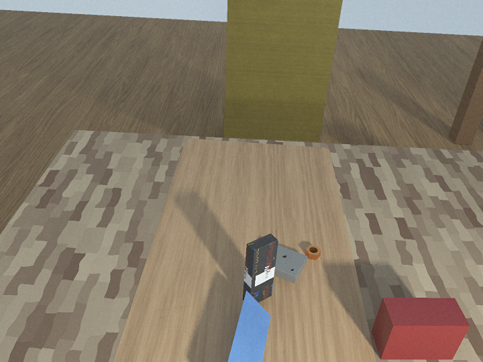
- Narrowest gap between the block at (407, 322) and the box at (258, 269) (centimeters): 13.0
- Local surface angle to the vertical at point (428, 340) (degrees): 0
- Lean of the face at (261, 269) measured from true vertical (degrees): 0
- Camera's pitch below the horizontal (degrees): 34
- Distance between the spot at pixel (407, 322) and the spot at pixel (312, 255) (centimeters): 18.0
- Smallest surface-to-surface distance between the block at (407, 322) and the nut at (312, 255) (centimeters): 13.0
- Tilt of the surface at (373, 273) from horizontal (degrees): 0
